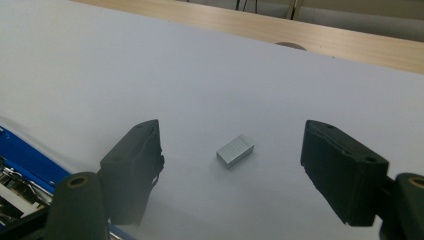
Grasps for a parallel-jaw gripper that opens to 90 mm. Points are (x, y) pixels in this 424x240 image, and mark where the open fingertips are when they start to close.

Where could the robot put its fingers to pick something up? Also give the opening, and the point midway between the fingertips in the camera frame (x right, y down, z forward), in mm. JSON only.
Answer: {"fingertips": [[219, 136], [252, 171]], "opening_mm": 36, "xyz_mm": [16, 24, 154]}

